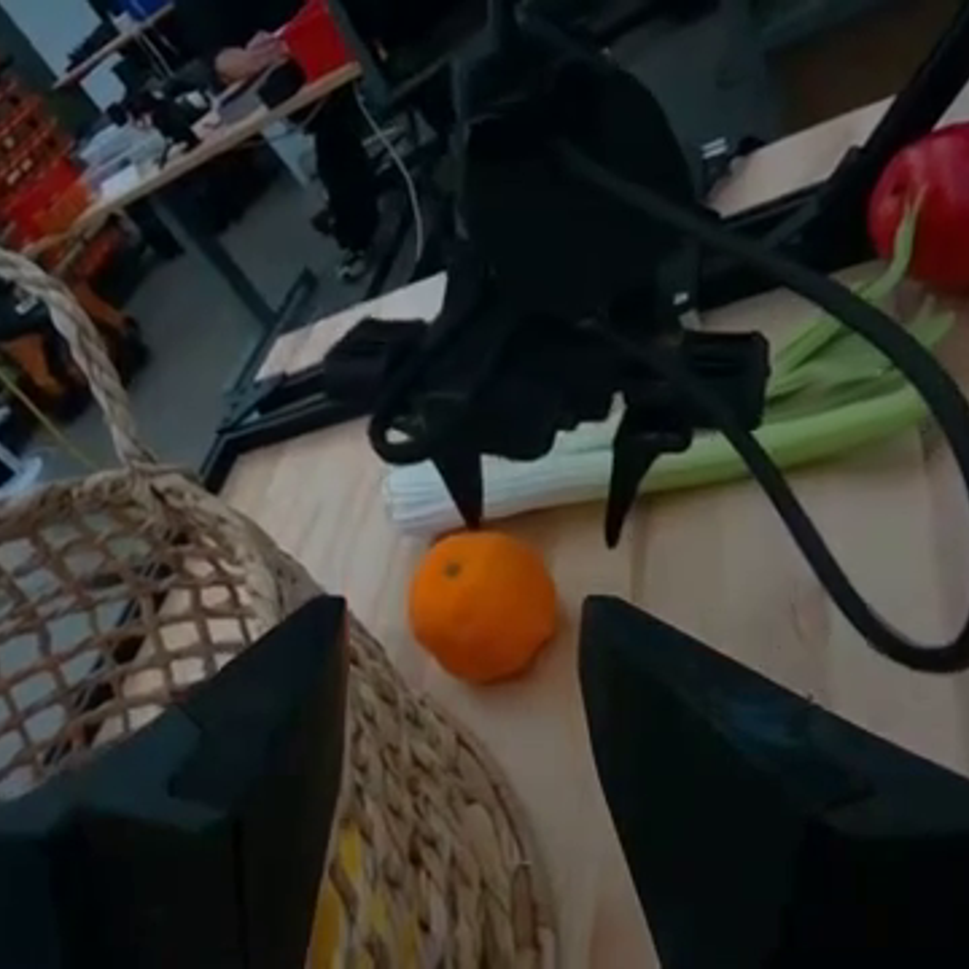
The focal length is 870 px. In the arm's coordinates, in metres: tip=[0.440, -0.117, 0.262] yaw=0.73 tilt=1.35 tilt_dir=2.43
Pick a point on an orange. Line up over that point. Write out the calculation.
Orange: at (485, 609)
Where the gripper would land: below the picture
Offset right in the picture: about -0.074 m
Offset up in the picture: about 0.235 m
Picture right, in the arm's axes = (cos(yaw), sin(yaw)) = (cos(0.73), sin(0.73)) = (0.745, 0.667)
Picture up, in the arm's axes = (-sin(yaw), cos(yaw)) = (-0.667, 0.745)
Move = offset right * picture right + offset up * picture up = -0.074 * (0.745, 0.667) + 0.235 * (-0.667, 0.745) = (-0.212, 0.126) m
Goal = tip + move = (0.440, -0.117) + (-0.212, 0.126) = (0.228, 0.009) m
Distance to move = sqrt((-0.212)^2 + 0.126^2) = 0.247 m
Lined up to begin with (within 0.02 m)? 0.247 >= 0.02, so no
